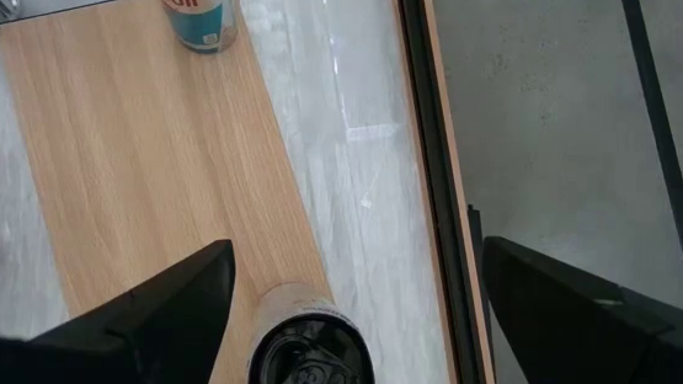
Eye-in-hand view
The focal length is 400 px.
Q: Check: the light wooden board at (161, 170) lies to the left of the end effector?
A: yes
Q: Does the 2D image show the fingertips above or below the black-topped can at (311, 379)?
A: above
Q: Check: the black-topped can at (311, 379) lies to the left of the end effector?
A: yes
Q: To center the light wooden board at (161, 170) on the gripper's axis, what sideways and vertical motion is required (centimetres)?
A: 13.6 left; 3.8 down
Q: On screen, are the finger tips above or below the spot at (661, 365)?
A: above
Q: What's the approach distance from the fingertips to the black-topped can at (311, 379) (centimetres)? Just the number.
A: 3.0
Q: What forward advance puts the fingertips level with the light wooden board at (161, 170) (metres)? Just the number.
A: 0.212
